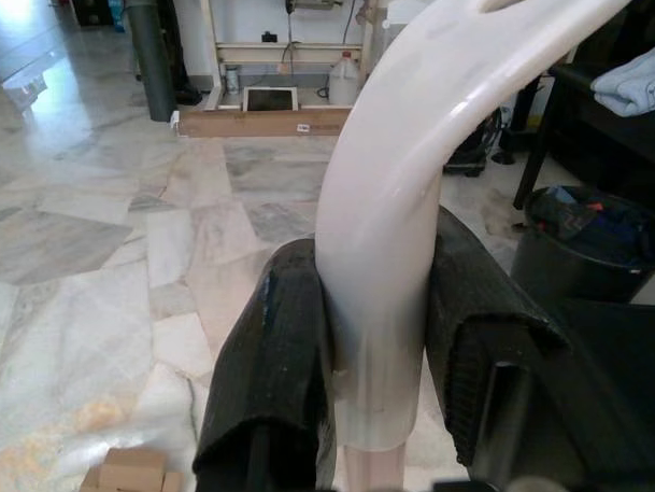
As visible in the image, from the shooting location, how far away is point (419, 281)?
7.2 cm

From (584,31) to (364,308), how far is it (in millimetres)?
54

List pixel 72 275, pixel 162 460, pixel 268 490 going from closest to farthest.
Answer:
pixel 268 490 < pixel 162 460 < pixel 72 275

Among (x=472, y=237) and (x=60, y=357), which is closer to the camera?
(x=472, y=237)

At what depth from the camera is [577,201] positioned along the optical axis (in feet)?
3.187

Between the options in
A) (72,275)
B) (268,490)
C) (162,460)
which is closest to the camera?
(268,490)

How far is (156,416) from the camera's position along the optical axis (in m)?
0.804

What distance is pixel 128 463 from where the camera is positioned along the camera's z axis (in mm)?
685

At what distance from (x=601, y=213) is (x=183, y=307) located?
3.087 ft

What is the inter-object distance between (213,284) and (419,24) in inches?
41.79

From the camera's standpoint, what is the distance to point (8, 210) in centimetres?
129.2

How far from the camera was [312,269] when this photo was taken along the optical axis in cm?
7.2

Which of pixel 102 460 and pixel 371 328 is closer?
pixel 371 328

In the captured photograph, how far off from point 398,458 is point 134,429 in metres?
0.810

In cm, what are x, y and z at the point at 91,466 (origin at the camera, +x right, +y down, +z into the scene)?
(-38.9, 36.4, 71.6)

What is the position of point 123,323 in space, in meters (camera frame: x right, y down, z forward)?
(-0.457, 0.173, 0.969)

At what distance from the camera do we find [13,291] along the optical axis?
103.1 cm

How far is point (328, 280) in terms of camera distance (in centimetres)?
7.3

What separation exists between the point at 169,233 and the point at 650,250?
1153mm

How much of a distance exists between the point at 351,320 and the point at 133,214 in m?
1.361

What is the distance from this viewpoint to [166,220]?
1.285m

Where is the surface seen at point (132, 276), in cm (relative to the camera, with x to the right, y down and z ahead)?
(-48.9, 7.5, 108.8)

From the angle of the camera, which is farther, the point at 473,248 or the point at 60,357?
the point at 60,357
